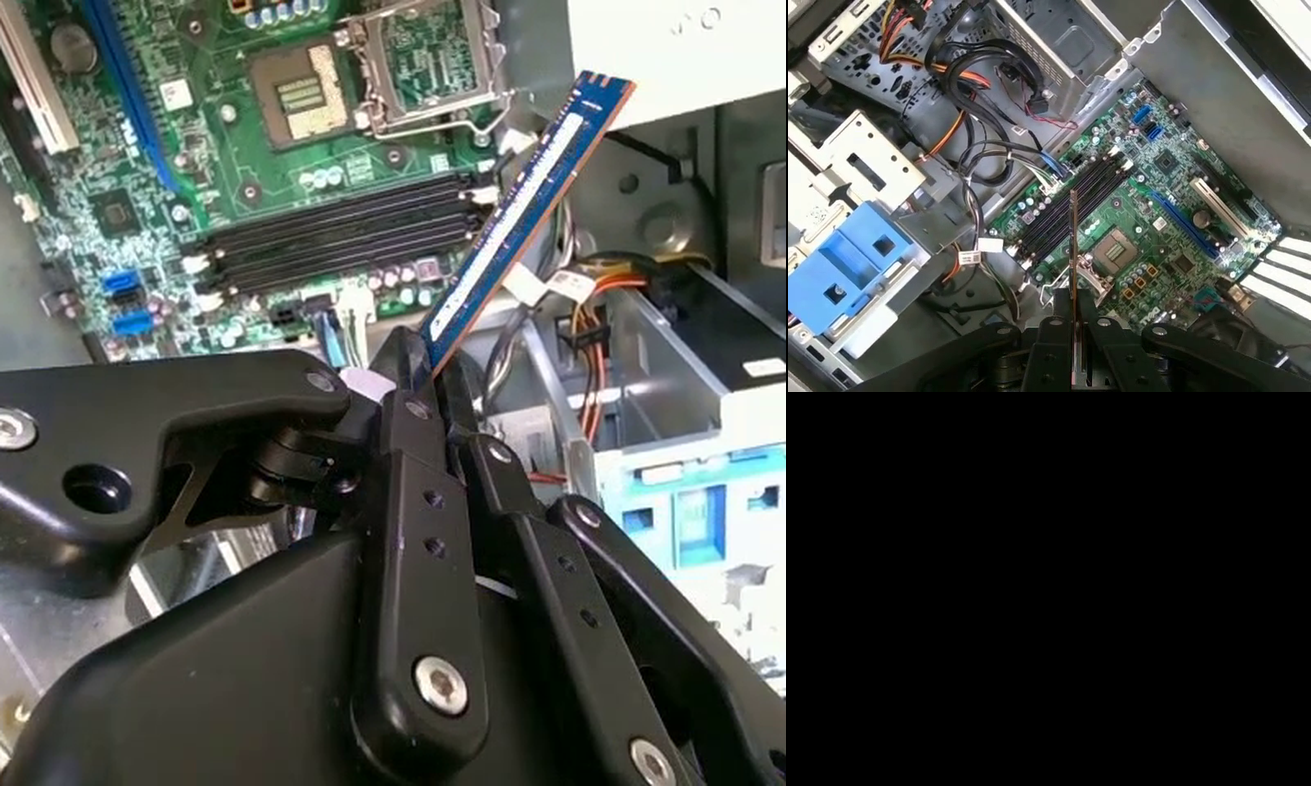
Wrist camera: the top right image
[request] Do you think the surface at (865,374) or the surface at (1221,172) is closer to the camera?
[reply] the surface at (865,374)
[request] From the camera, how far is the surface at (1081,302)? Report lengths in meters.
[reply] 0.140 m
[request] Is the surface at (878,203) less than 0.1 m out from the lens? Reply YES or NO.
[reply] NO
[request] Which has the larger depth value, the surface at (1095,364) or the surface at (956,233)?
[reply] the surface at (956,233)
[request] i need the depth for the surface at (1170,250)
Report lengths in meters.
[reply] 0.365 m
